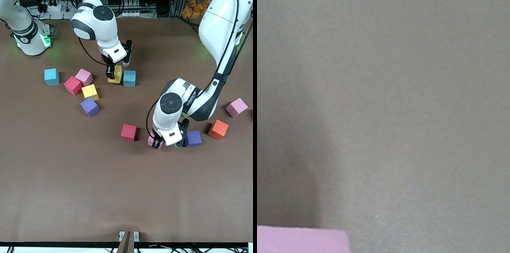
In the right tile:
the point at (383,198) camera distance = 0.21 meters
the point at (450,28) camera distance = 0.21 meters
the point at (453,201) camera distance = 0.21 meters
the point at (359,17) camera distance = 0.20 meters
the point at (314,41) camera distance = 0.20 meters
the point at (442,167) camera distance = 0.21 meters
